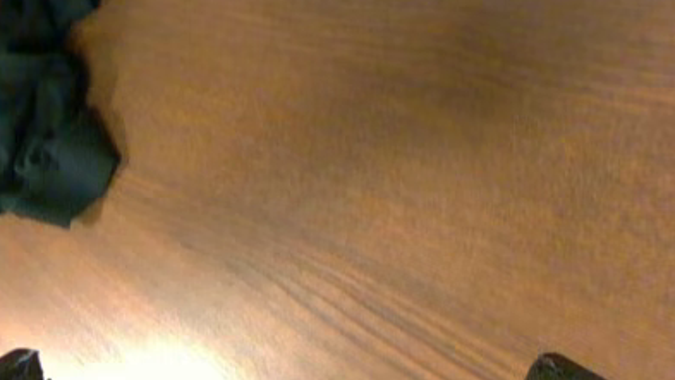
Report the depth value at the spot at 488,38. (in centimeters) 33.9 cm
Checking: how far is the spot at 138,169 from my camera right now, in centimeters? 48.3 cm
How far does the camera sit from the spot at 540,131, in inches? 12.2 in
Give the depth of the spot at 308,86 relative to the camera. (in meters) 0.404 m
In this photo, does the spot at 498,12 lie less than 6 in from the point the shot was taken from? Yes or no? no
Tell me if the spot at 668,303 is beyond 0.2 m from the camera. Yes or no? yes
